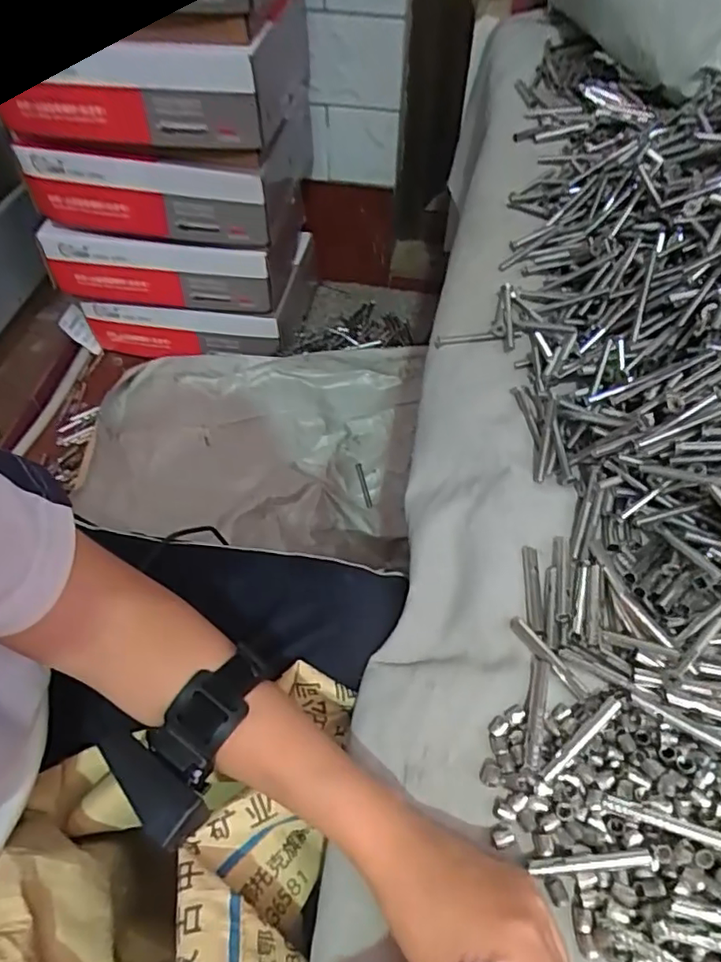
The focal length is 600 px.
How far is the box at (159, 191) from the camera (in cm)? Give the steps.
Opposite edges: (22, 174), (303, 178)
True size ≈ 43.7 cm
Size in the image = √((303 - 22)² + (178 - 174)²) = 281 px
Depth = focal length × true size / size in the image = 600 × 43.7 / 281 = 93.3 cm
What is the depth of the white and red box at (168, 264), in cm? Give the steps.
Opposite edges: (45, 262), (290, 272)
True size ≈ 42.7 cm
Size in the image = √((290 - 45)² + (272 - 262)²) = 245 px
Depth = focal length × true size / size in the image = 600 × 42.7 / 245 = 104.6 cm
